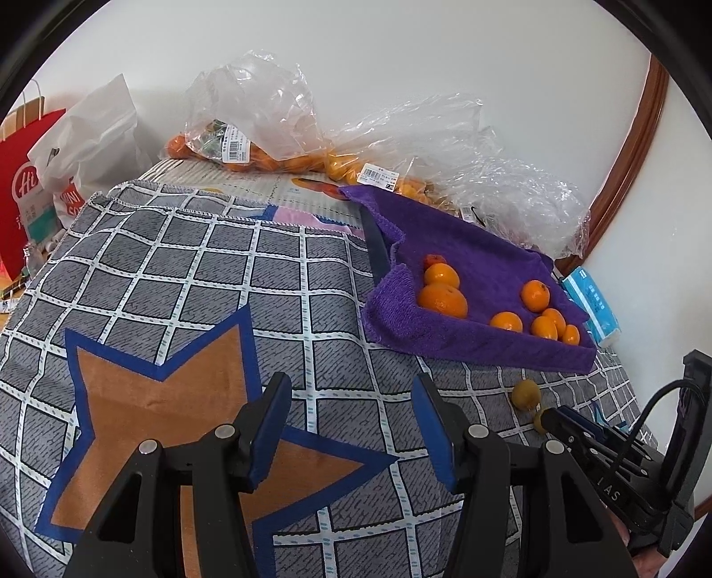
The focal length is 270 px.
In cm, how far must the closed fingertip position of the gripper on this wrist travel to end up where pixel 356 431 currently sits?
3.2

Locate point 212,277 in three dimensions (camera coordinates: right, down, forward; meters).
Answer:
(-0.098, -0.022, 0.175)

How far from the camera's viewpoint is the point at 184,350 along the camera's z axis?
130 mm

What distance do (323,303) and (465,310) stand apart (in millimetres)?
108

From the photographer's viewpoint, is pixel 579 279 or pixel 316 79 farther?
pixel 579 279

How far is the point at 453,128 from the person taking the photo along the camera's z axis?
350 millimetres

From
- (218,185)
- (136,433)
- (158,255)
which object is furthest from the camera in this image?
(218,185)

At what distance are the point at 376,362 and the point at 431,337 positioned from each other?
0.040m

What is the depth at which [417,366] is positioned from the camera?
7.19 inches

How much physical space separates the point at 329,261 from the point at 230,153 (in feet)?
0.654

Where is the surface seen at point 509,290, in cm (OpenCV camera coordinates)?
(21.1, -2.5, 32.1)

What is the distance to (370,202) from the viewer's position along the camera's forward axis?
0.257m

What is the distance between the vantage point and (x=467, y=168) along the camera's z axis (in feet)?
1.262

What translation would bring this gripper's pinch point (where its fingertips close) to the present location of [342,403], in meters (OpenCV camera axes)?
(-0.005, 0.017, 0.014)

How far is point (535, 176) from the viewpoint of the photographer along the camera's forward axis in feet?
1.049

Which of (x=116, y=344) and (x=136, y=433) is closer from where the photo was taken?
(x=136, y=433)

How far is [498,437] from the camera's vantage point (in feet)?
0.227

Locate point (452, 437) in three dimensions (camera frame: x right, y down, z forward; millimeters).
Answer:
(31, 39, 73)

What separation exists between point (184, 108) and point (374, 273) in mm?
456

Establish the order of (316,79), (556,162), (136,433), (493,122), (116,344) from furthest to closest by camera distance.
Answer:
(556,162), (493,122), (316,79), (116,344), (136,433)

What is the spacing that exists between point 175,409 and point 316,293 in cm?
12.2

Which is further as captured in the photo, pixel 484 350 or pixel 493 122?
pixel 493 122

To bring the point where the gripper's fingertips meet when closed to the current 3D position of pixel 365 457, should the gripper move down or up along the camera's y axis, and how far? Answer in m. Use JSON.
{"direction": "down", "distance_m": 0.042}

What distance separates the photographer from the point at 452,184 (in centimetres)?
38.6

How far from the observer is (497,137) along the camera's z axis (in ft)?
1.330

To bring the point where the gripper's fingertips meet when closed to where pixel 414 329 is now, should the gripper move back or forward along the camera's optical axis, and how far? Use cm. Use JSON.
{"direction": "forward", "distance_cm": 4.3}

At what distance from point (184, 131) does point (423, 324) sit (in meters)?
0.369
